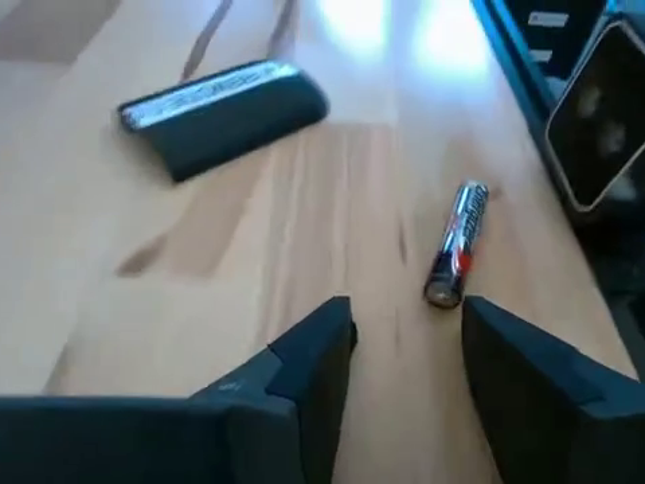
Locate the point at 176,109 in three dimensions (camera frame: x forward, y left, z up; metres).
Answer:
(0.136, 0.044, 0.040)

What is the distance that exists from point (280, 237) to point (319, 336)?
41 mm

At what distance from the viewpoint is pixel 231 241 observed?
0.382 feet

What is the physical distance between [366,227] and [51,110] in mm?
116

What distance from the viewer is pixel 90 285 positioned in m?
0.108

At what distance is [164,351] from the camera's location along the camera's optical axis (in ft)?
0.316

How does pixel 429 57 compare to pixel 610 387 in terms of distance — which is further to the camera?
pixel 429 57

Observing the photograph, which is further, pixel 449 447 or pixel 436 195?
pixel 436 195

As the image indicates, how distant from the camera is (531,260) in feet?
0.368

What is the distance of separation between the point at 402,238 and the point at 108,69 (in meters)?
0.133

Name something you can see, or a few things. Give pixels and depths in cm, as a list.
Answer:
- loose battery (456, 245): 10.9 cm

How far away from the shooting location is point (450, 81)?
0.170m

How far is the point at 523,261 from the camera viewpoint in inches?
4.41

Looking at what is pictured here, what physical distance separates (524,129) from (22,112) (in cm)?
17.3

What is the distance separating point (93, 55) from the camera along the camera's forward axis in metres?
0.178

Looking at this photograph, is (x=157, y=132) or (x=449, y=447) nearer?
(x=449, y=447)

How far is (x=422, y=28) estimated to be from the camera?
0.199 meters

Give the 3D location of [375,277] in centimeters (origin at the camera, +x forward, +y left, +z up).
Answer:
(10.9, -1.4, -0.9)
